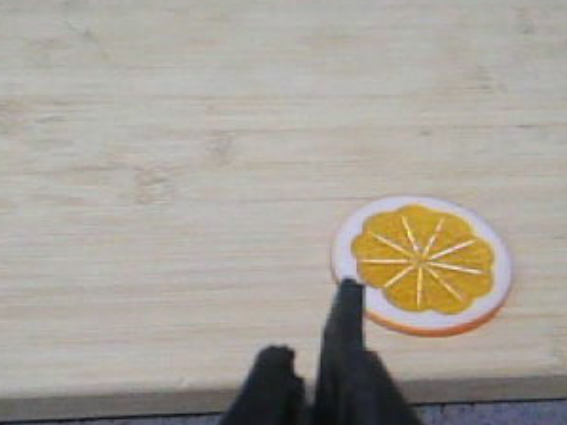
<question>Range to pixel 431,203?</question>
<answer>31.6 cm.</answer>
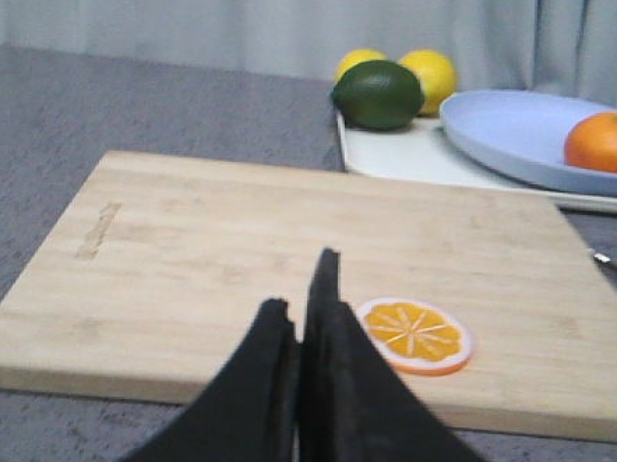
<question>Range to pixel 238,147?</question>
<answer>58.4 cm.</answer>
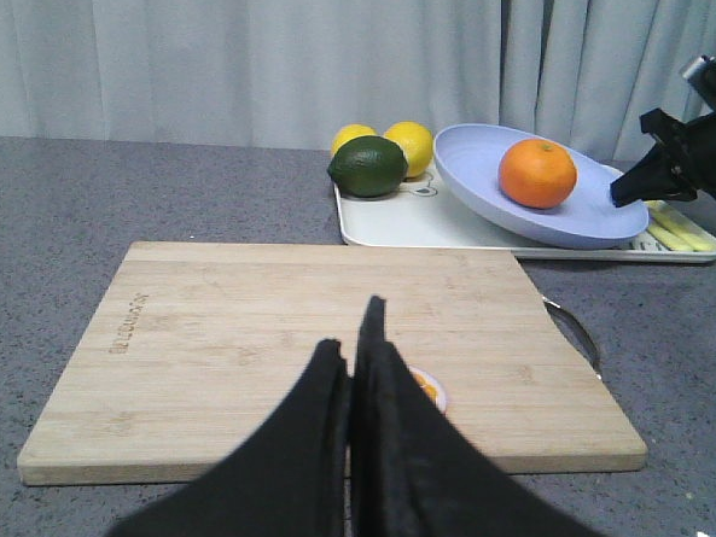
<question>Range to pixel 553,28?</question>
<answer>76.5 cm.</answer>
